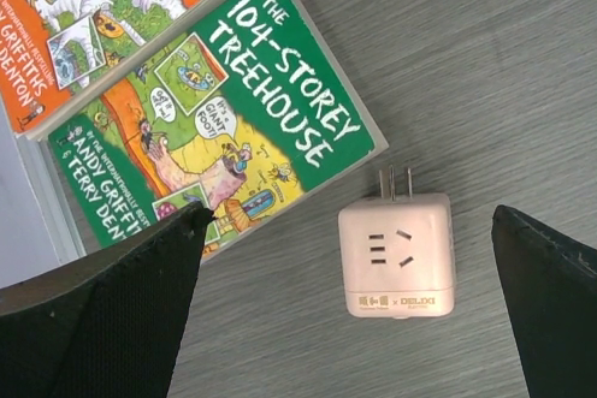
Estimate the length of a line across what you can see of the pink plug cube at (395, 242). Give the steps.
Real size ≈ 5.8 cm
Endpoints: (341, 245), (453, 240)
Size in pixels = √((453 − 341)² + (245 − 240)²) = 112 px
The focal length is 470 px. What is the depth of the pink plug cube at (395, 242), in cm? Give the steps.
Depth = focal length × real size / size in pixels = 470 × 5.8 / 112 = 24.3 cm
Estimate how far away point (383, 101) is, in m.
0.296
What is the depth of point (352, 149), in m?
0.271
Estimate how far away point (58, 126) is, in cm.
32.0
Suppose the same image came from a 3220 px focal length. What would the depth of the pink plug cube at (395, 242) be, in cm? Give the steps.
Depth = focal length × real size / size in pixels = 3220 × 5.8 / 112 = 166.8 cm
